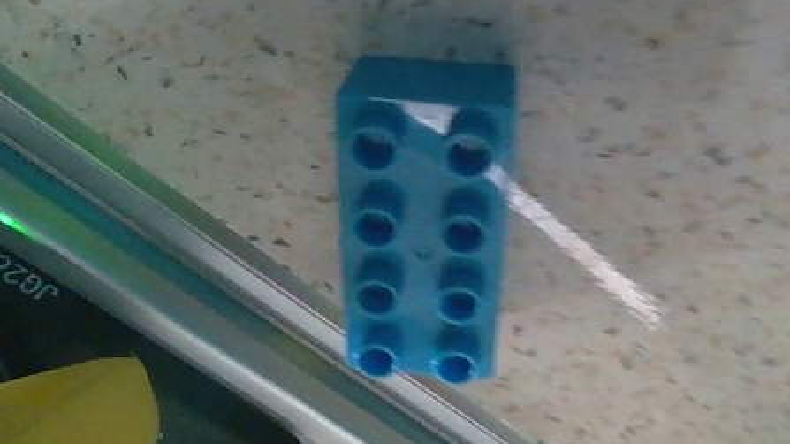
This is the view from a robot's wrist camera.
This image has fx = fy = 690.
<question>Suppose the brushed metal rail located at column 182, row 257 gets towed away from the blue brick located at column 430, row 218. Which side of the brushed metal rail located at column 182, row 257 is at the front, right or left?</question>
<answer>left</answer>
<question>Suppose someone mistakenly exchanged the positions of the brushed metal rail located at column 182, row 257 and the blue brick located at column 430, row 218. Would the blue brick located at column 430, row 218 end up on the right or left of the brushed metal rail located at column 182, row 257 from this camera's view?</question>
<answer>left</answer>
